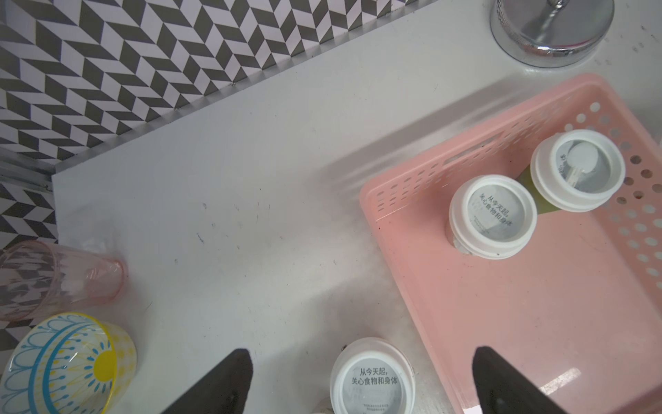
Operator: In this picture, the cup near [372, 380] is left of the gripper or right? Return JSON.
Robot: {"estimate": "right"}
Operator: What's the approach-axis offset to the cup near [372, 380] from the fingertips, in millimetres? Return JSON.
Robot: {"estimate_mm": 53}
